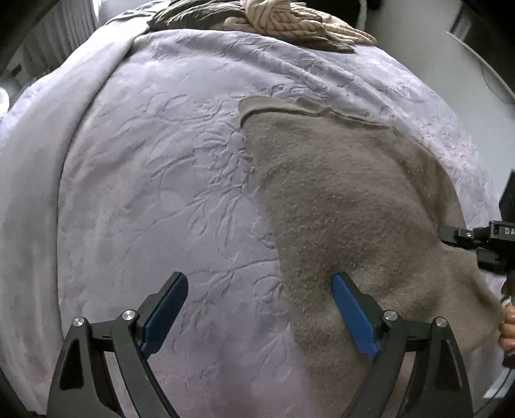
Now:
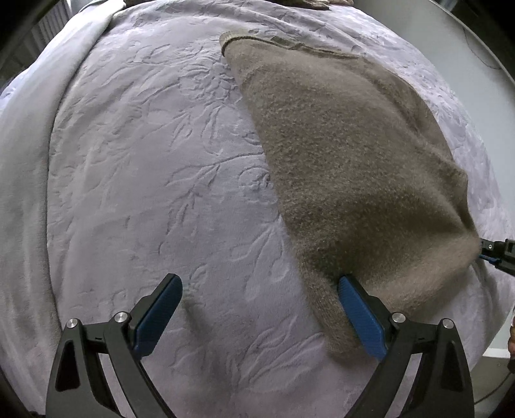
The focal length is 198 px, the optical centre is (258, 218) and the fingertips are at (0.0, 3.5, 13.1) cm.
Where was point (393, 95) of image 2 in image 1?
[418, 181]
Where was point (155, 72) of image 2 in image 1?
[169, 134]
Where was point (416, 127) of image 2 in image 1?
[435, 215]
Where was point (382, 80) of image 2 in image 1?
[409, 161]
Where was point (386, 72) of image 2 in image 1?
[413, 144]
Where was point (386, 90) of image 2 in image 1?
[411, 175]
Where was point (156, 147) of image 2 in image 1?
[169, 239]
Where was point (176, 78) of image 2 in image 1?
[191, 149]
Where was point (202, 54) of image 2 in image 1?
[221, 117]
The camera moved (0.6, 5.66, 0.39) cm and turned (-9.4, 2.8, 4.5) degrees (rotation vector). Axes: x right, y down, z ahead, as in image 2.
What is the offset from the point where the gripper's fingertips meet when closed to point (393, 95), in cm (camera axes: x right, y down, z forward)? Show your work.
In image 1: (418, 181)
Lens distortion: too large to triangulate
Depth by eye ~ 13.8 cm
Right of the camera ~ 13.9 cm
Down from the camera ~ -12.7 cm
Offset = (right, down, depth) - fingertips = (13.9, -12.7, 13.8) - (0.0, 3.5, 13.1) = (13.9, -16.2, 0.7) cm
Between the fingers? no
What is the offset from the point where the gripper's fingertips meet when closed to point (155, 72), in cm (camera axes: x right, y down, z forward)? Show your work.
In image 1: (169, 134)
Lens distortion: too large to triangulate
Depth by eye ~ 15.4 cm
Right of the camera ~ -11.6 cm
Down from the camera ~ -16.3 cm
Offset = (right, down, depth) - fingertips = (-11.6, -16.3, 15.4) - (0.0, 3.5, 13.1) = (-11.6, -19.8, 2.3) cm
Between the fingers? no
